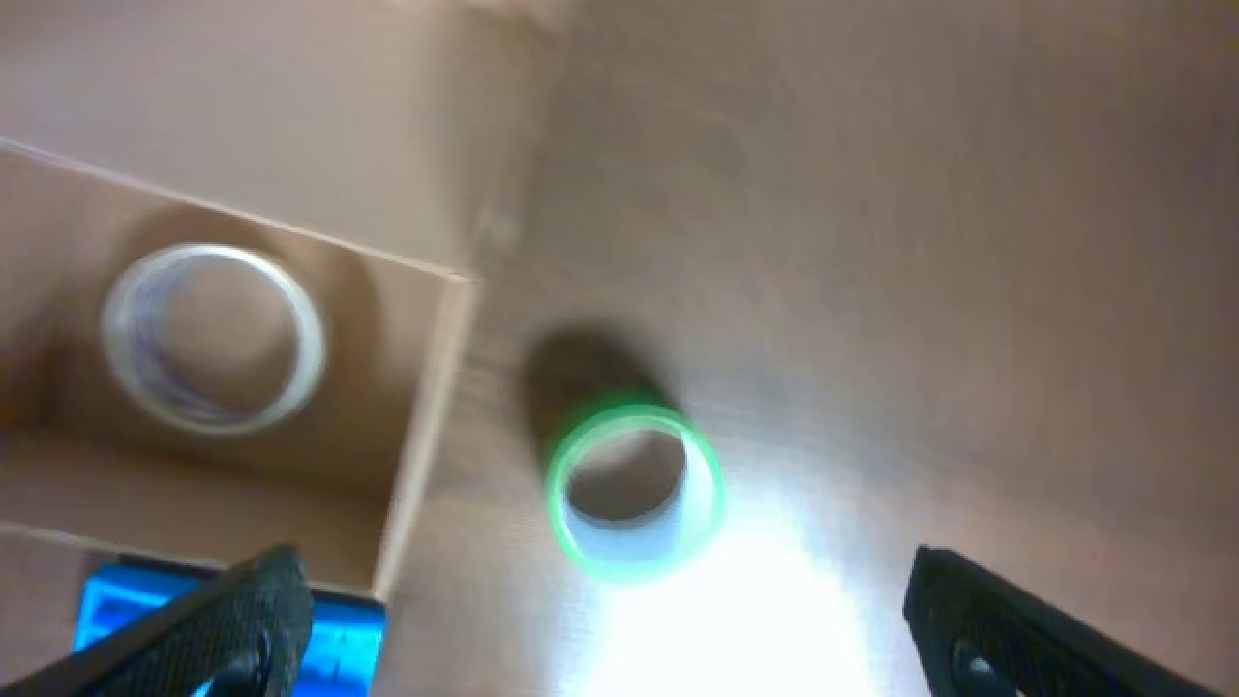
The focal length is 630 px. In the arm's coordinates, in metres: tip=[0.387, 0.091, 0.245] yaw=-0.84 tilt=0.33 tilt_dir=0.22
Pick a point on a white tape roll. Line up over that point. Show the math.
White tape roll: at (136, 308)
Spot straight below the gripper: (538, 344)
Error right in the image ≈ -0.194 m
Error up in the image ≈ 0.021 m
Image right, in the arm's axes = (cos(yaw), sin(yaw)) = (cos(-0.84), sin(-0.84)) = (0.667, -0.745)
Image up, in the arm's axes = (-sin(yaw), cos(yaw)) = (0.745, 0.667)
Move = error right · image right + error up · image up = -0.194 · (0.667, -0.745) + 0.021 · (0.745, 0.667) = (-0.114, 0.159) m
Goal = tip + move = (0.387, 0.091) + (-0.114, 0.159) = (0.273, 0.250) m
Distance to move = √((-0.114)² + 0.159²) = 0.196 m
Lined up to begin with (within 0.02 m)? 0.196 ≥ 0.02, so no
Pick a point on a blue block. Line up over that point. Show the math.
Blue block: at (126, 591)
Spot straight below the gripper: (538, 344)
Error right in the image ≈ -0.206 m
Error up in the image ≈ -0.119 m
Image right, in the arm's axes = (cos(yaw), sin(yaw)) = (cos(-0.84), sin(-0.84)) = (0.667, -0.745)
Image up, in the arm's axes = (-sin(yaw), cos(yaw)) = (0.745, 0.667)
Move = error right · image right + error up · image up = -0.206 · (0.667, -0.745) + (-0.119) · (0.745, 0.667) = (-0.226, 0.074) m
Goal = tip + move = (0.387, 0.091) + (-0.226, 0.074) = (0.161, 0.165) m
Distance to move = √((-0.226)² + 0.074²) = 0.238 m
Lined up to begin with (within 0.02 m)? 0.238 ≥ 0.02, so no
